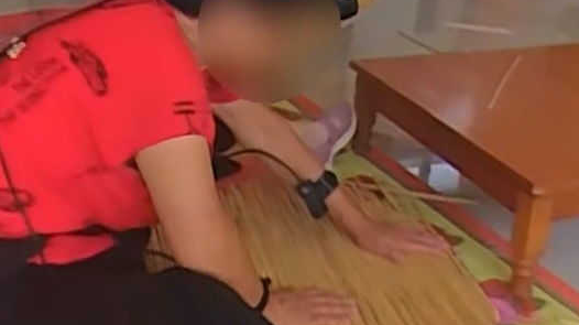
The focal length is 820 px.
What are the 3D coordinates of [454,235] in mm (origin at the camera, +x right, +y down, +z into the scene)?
(333, 147, 1643)

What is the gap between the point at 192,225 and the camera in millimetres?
995

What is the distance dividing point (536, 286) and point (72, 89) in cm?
87.7

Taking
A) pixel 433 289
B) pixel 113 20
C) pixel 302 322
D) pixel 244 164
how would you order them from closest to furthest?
pixel 113 20
pixel 302 322
pixel 433 289
pixel 244 164

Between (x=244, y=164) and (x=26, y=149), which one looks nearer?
(x=26, y=149)

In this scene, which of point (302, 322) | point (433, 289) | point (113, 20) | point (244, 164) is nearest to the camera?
point (113, 20)

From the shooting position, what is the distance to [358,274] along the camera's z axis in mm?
1520

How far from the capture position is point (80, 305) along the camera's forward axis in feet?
3.585

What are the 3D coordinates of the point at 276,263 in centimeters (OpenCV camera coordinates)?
(-2.3, 19.0, 156.0)

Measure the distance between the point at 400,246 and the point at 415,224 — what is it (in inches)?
3.10

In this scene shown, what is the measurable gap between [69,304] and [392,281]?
632mm

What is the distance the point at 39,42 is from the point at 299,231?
2.172ft

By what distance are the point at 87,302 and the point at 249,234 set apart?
0.529m

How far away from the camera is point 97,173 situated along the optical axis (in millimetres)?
1119

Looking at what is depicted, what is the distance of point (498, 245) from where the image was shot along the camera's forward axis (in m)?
1.718

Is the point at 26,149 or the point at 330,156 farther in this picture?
the point at 330,156

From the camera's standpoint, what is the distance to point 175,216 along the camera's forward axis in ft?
3.281

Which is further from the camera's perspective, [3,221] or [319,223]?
[319,223]

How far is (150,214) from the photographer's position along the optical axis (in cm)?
118.9

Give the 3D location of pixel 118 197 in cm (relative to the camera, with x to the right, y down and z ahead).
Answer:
(-23.4, 4.8, 114.3)

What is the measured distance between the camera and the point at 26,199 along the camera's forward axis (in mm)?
1134

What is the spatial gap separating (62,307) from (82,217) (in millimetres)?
132

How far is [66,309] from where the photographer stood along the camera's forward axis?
1.100 metres
